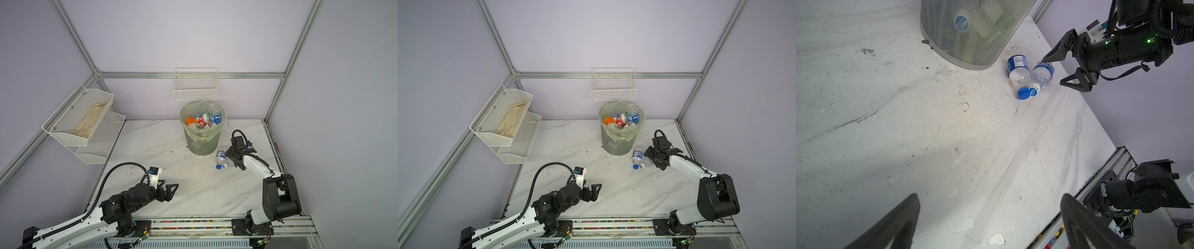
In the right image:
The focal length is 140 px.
Question: Measure the white-capped bottle at (x=1042, y=73) to point (x=948, y=213), straight line. In cm, please. Tell me briefly.
Answer: Around 39.3cm.

Question: If I'm looking through this camera, how far away is the white-capped bottle at (x=1042, y=73), in cm? Tell me briefly.
Answer: 40.9cm, roughly.

Question: Need depth of point (x=948, y=213) from the camera. In cm, please. Answer in a sentence.
Answer: I'd estimate 20.5cm.

Question: Depth estimate for point (x=960, y=174), please. In cm, please. Tell me briefly.
Answer: 23.6cm or so.

Question: If I'm looking through this camera, how far away is point (x=1105, y=121), in cm? Answer in a sentence.
Answer: It's about 61.9cm away.

Question: From this vantage point, how far off is point (x=965, y=205), in cm? Tell me briefly.
Answer: Around 22.0cm.

Question: What's the distance to point (x=1069, y=172) from the camera position, in cm? Tell me briefly.
Answer: Maybe 36.2cm.

Question: Could you check if point (x=835, y=196) is closer to the camera than 30cm?
Answer: yes

